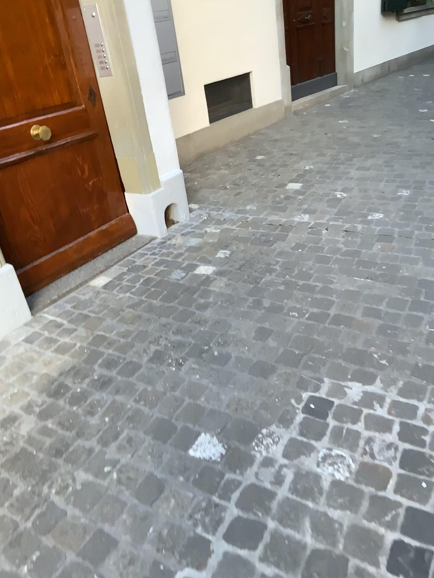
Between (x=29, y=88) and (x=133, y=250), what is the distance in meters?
1.08

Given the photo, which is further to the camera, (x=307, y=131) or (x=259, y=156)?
(x=307, y=131)

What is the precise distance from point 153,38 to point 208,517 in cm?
269

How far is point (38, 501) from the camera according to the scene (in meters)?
1.51

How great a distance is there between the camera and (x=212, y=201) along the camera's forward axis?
3.65 meters

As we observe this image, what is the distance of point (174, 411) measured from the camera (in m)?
1.78

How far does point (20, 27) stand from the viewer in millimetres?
2389

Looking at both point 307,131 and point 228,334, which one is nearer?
point 228,334

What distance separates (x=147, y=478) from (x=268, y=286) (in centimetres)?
122

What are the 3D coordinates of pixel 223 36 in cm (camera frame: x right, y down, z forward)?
(7, -232, 452)

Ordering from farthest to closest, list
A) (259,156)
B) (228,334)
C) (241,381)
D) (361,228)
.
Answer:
(259,156) → (361,228) → (228,334) → (241,381)

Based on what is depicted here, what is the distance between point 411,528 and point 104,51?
2.65m

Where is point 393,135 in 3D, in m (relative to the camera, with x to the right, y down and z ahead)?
(1.69, -1.40, 4.59)

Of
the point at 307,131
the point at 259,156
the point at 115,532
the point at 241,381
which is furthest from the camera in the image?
the point at 307,131

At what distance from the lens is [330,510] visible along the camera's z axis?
135 cm

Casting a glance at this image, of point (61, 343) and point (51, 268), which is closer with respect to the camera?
point (61, 343)

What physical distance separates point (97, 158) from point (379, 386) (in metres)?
2.10

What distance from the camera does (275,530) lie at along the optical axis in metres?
1.32

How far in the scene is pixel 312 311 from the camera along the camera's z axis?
2232 mm

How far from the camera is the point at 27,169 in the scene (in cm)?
254

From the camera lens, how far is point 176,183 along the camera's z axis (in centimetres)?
321

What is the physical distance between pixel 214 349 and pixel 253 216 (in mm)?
1440

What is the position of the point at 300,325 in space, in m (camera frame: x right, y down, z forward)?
(0.38, 0.19, 2.15)
